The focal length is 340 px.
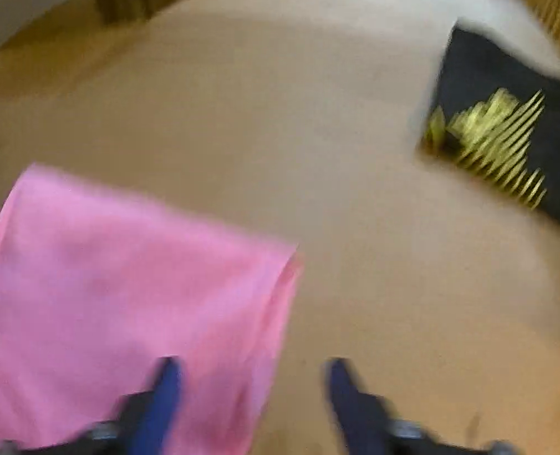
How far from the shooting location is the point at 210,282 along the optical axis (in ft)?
0.57

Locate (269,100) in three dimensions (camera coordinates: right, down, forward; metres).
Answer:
(-0.006, -0.101, 0.258)

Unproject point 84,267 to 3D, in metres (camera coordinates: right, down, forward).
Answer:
(-0.117, 0.021, 0.180)

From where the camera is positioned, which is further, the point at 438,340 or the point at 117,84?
the point at 117,84

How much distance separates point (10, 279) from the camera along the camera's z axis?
17.5 cm

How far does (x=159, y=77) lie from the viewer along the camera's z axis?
0.29 meters

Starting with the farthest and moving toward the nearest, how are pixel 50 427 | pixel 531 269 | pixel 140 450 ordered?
pixel 531 269, pixel 50 427, pixel 140 450

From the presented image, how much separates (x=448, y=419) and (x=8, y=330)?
0.26 meters

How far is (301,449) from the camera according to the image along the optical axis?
12.9 cm

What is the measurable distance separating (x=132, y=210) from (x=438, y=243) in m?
0.19

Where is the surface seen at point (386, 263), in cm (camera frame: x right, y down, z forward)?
(5.8, 1.8, 17.9)

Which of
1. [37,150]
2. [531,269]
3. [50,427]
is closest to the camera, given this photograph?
[50,427]

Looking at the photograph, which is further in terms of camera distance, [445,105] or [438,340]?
[445,105]

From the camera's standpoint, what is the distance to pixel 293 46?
1.023 feet

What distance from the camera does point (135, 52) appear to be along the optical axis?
328mm

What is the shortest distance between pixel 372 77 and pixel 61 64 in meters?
0.38

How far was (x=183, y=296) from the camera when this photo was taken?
170mm

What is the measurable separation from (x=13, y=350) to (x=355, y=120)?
0.28m

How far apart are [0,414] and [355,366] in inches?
8.04

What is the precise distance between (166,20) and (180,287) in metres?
0.39

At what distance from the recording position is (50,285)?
0.17 m

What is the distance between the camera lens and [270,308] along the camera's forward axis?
0.17 metres

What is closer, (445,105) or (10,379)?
(10,379)
